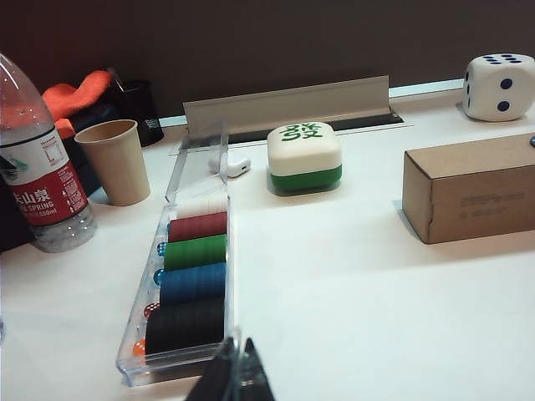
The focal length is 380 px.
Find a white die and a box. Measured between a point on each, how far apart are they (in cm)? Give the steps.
White die: pixel (498, 79), depth ≈ 53.6 cm
Box: pixel (471, 190), depth ≈ 32.4 cm
Difference in the image plane ≈ 21.9 cm
Depth difference = 53.6 - 32.4 = 21.2 cm
Total distance = sqrt(difference in the image plane^2 + depth difference^2) = sqrt(21.9^2 + 21.2^2) = 30.5 cm
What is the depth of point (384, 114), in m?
0.655
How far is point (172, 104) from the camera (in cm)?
73.1
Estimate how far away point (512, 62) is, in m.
0.537
